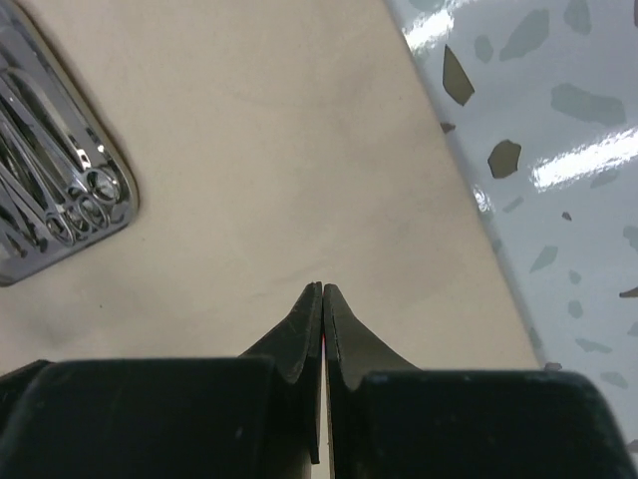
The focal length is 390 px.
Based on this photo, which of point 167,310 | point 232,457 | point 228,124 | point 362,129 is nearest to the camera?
point 232,457

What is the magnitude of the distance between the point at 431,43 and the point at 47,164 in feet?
0.897

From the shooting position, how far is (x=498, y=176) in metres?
0.190

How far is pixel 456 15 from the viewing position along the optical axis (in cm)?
16.6

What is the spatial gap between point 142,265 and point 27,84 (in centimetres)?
14.1

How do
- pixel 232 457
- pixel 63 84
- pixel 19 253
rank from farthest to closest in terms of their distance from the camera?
1. pixel 19 253
2. pixel 63 84
3. pixel 232 457

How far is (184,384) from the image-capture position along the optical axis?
3.3cm

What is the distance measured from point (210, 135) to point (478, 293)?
7.12 inches

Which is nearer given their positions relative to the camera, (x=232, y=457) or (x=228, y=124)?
(x=232, y=457)

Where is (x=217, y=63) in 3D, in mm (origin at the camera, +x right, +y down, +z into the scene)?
(-59, -98, 210)

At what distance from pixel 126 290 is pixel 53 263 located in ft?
0.245

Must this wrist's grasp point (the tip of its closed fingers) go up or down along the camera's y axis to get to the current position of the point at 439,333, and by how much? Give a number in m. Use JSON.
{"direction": "down", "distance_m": 0.037}

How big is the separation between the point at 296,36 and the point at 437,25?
67 millimetres

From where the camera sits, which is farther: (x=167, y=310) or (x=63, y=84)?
(x=167, y=310)

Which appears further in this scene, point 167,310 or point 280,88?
point 167,310

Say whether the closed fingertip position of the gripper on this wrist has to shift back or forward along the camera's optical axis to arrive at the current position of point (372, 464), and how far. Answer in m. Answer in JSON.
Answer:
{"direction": "back", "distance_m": 0.115}

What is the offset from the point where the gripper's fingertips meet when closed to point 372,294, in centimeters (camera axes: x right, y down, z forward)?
(3.0, 1.3, 9.7)

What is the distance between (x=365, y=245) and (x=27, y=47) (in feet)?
0.797

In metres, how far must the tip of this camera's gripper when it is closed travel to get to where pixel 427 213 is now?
0.090

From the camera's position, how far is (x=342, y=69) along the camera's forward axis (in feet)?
0.627

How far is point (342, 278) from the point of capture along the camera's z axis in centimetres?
24.8

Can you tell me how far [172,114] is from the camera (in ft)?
0.766

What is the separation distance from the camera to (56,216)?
0.996ft

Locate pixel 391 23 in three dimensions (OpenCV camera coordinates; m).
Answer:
(0.029, -0.100, 0.176)

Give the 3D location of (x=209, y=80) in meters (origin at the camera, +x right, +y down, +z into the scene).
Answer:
(-0.065, -0.091, 0.216)

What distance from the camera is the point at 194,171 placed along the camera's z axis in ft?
0.809

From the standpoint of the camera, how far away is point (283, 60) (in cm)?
19.8
